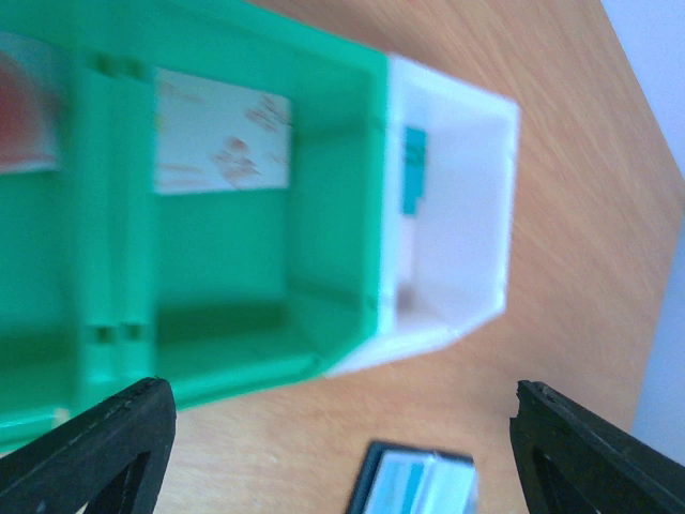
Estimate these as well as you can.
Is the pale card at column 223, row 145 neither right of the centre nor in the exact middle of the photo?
yes
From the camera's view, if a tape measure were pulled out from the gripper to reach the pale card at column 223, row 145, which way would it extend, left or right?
left
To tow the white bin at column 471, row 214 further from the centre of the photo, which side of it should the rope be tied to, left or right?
right
